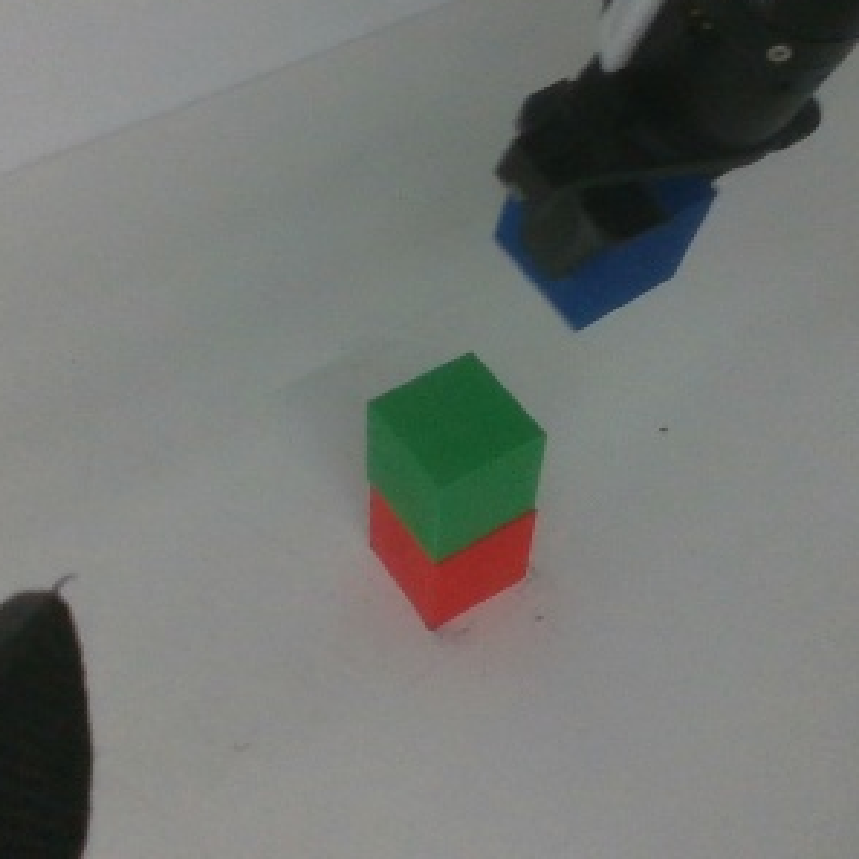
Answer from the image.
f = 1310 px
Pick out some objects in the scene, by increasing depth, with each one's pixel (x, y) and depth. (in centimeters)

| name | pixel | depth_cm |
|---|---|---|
| green cube | [452, 452] | 48.2 |
| red cube | [441, 591] | 52.7 |

